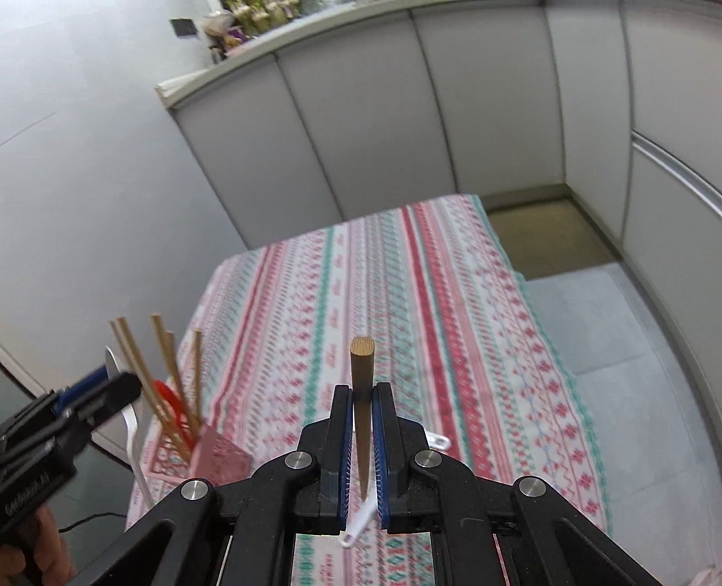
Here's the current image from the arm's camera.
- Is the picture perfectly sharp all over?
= No, it looks somewhat soft and blurry, especially in the background.
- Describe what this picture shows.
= A black gripper holds a wooden stick upright over a table with a patterned striped cloth, with a pink holder of sticks and utensils on the left and pale cabinets behind.
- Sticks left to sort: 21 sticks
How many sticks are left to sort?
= There are 21 sticks left to sort.
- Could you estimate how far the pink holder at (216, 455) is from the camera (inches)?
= 12.1
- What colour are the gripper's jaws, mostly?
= The gripper's jaws are mostly black.
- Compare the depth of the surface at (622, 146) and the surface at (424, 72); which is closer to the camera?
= surface at (622, 146)
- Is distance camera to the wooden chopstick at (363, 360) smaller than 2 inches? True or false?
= False.
